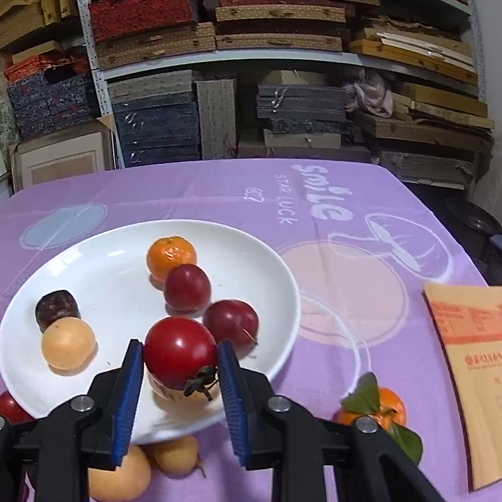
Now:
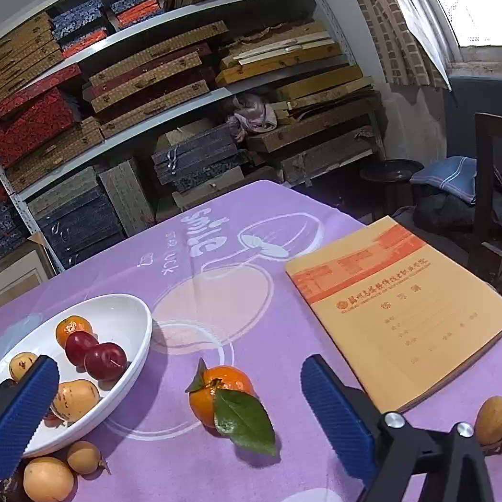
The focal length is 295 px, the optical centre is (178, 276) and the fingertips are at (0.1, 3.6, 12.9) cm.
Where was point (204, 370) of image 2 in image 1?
[377, 391]
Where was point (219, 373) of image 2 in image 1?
[390, 400]
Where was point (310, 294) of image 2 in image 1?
[445, 332]
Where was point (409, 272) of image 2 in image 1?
out of view
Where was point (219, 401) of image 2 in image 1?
[393, 438]
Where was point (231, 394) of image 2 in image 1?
[404, 433]
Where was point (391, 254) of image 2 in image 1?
out of view
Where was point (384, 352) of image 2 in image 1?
[488, 427]
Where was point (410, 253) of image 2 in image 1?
out of view
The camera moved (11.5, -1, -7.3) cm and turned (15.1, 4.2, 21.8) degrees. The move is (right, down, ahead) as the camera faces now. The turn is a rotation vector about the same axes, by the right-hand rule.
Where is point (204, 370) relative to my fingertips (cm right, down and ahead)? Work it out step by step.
Match in image 1: (377, 391)
Lens distortion: too large to triangulate
Depth ≈ 20.7 cm
Right of the camera ≈ 1.9 cm
Down from the camera ≈ 6.8 cm
From the fingertips = (right, down, depth) - fingertips = (1.9, 6.8, 20.7) - (0.1, 3.6, 12.9) = (1.8, 3.2, 7.8) cm
Is that point where the fingertips would close? no
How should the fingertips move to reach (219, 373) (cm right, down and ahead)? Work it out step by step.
Match in image 1: (390, 400)
Lens distortion: too large to triangulate
Depth ≈ 19.4 cm
Right of the camera ≈ 2.8 cm
Down from the camera ≈ 6.7 cm
From the fingertips = (right, down, depth) - fingertips = (2.8, 6.7, 19.4) - (0.1, 3.6, 12.9) = (2.7, 3.1, 6.5) cm
Is that point where the fingertips would close? no
